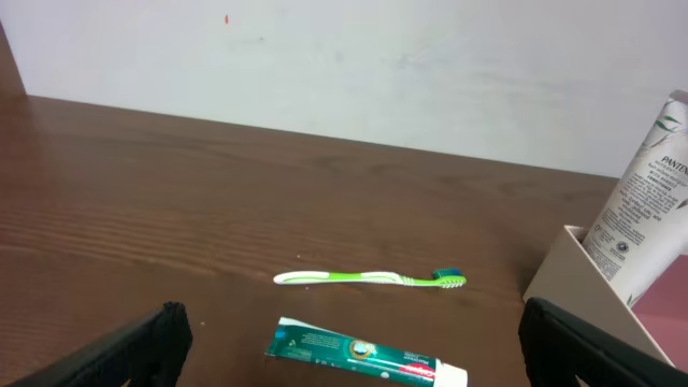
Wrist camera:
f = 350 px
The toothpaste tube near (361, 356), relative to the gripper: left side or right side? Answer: Right
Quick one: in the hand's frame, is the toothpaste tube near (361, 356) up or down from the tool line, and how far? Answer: Down: 14.3 centimeters
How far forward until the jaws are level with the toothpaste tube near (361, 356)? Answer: 10.3 centimeters
